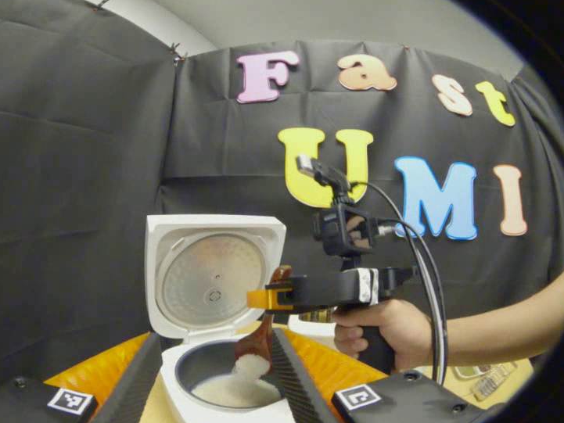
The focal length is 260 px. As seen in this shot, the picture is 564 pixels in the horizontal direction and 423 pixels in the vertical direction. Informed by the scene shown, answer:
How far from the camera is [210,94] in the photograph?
105.1 centimetres

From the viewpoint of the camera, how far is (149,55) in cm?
88.7

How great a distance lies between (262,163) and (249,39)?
2503mm

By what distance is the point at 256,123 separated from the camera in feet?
3.265

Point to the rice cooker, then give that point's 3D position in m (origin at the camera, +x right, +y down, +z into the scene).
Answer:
(220, 412), at (-0.056, 0.311, 0.230)

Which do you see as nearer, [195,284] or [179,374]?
[179,374]

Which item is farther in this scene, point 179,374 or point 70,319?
point 70,319

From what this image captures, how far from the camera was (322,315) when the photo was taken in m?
0.573

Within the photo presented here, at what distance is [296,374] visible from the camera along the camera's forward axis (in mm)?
91

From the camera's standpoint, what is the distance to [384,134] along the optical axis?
89.1 centimetres

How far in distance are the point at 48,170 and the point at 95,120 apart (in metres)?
0.288

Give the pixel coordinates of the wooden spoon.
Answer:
(256, 345)

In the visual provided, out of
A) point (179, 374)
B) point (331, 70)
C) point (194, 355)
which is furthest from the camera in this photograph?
point (331, 70)

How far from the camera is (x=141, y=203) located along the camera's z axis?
88.3 cm

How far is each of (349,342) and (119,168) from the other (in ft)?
3.065

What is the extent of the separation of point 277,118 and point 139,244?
817 millimetres

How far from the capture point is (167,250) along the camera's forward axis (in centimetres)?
33.2

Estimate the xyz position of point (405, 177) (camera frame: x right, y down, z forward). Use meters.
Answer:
(0.473, -0.144, 0.853)

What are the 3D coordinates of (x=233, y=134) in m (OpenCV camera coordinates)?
(-0.190, -0.372, 1.003)
